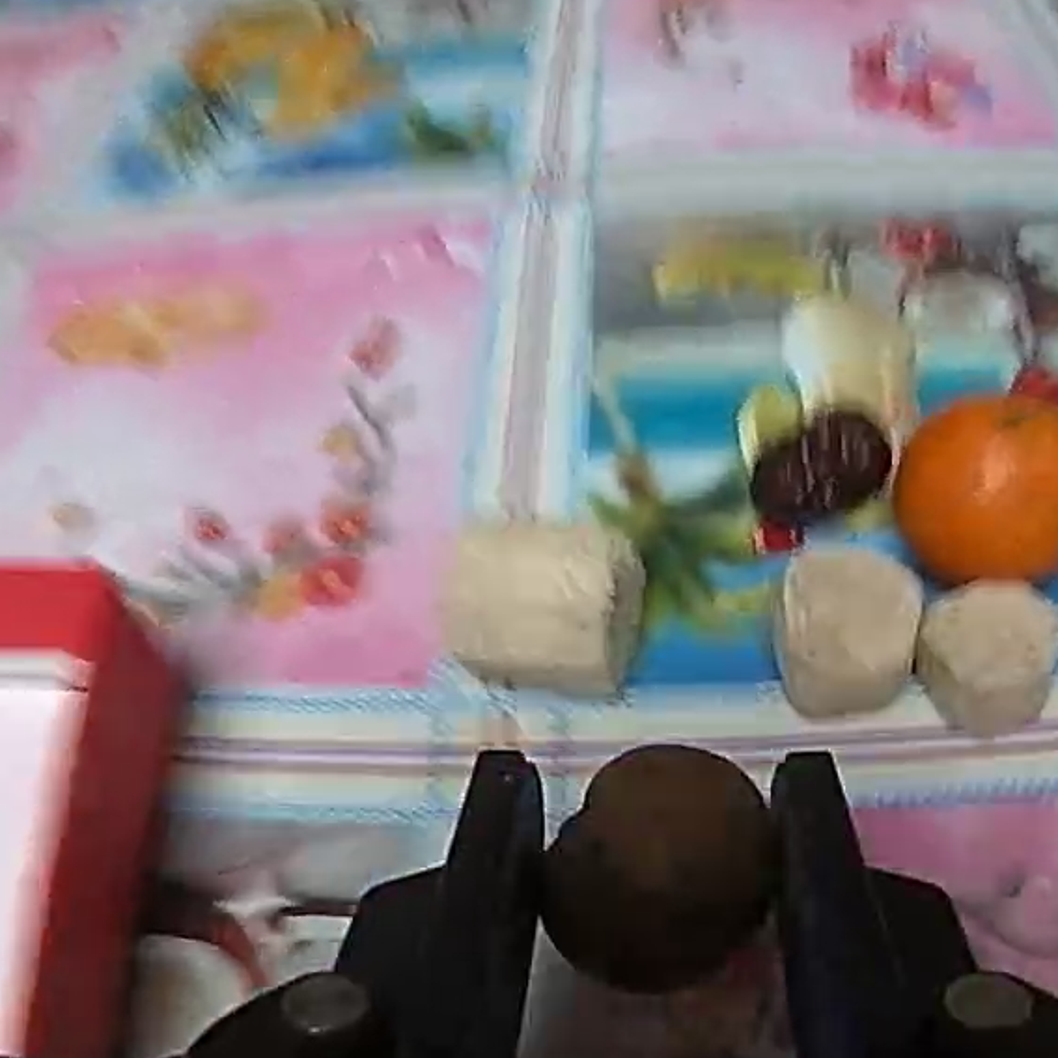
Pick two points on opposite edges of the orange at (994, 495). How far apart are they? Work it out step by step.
Actual size ≈ 2.9 cm
Opposite edges: (990, 396), (998, 577)
Size in pixels = √((998 - 990)² + (577 - 396)²) = 181 px
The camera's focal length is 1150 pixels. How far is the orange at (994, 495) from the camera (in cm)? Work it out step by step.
Distance from the camera = focal length · actual size / size in pixels = 1150 · 2.9 / 181 = 18.4 cm
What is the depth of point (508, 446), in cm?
21.7
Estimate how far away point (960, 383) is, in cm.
22.2
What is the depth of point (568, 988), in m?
0.148
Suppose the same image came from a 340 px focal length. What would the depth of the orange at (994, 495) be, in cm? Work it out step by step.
Distance from the camera = focal length · actual size / size in pixels = 340 · 2.9 / 181 = 5.4 cm
